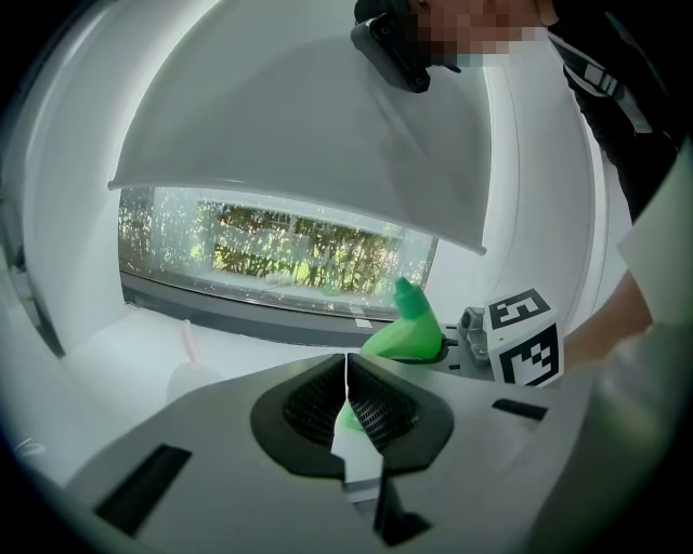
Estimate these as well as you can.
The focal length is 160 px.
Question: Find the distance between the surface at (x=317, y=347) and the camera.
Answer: 39.2 centimetres

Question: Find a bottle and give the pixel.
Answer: (x=410, y=330)

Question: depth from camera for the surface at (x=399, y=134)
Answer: 21.7 centimetres

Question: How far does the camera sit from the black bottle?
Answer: This photo doesn't show any black bottle.

